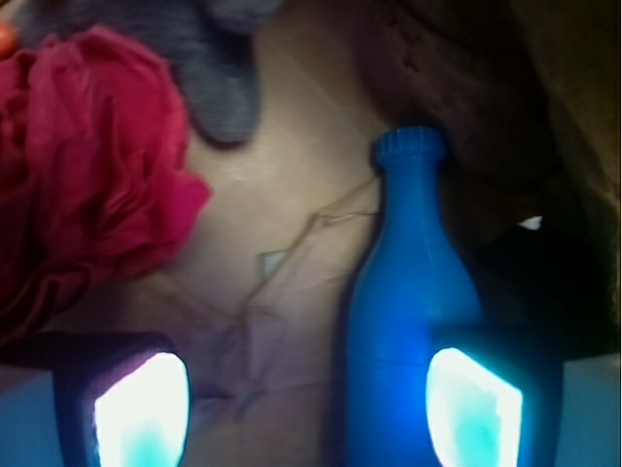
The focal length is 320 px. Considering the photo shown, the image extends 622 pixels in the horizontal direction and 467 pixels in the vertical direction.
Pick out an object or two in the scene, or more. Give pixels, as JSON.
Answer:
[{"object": "blue bottle", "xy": [408, 321]}]

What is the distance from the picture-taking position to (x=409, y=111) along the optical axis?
11.4 centimetres
